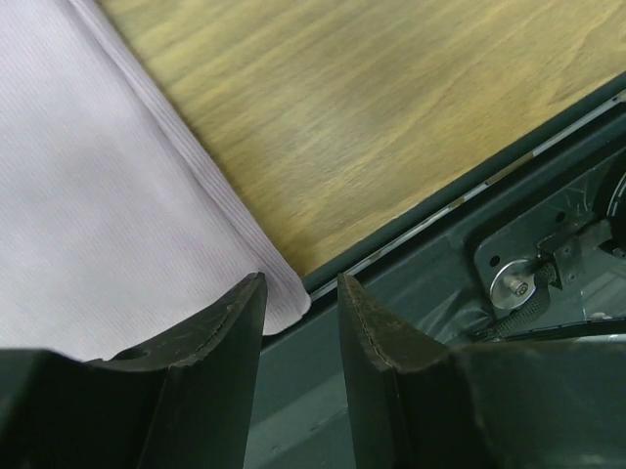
Of pixel [291, 449] and pixel [509, 124], which has the smaller depth?
A) pixel [509, 124] B) pixel [291, 449]
=> A) pixel [509, 124]
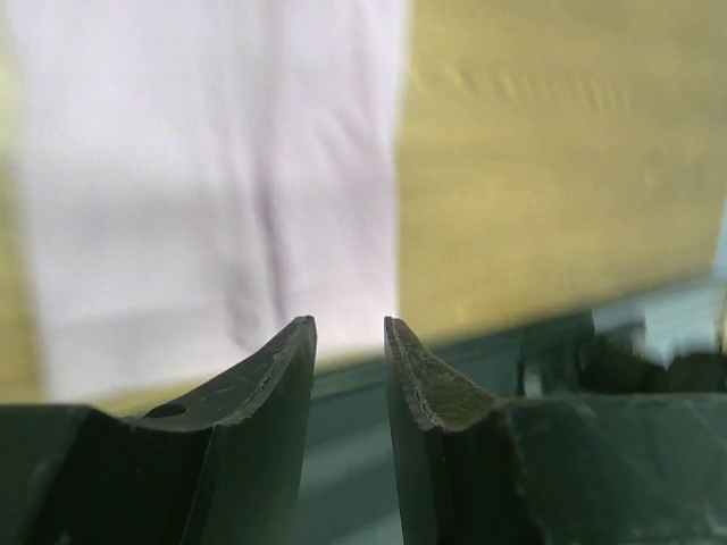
Of pixel [264, 267] and pixel [433, 214], which has the smaller depth?
A) pixel [264, 267] B) pixel [433, 214]
=> A) pixel [264, 267]
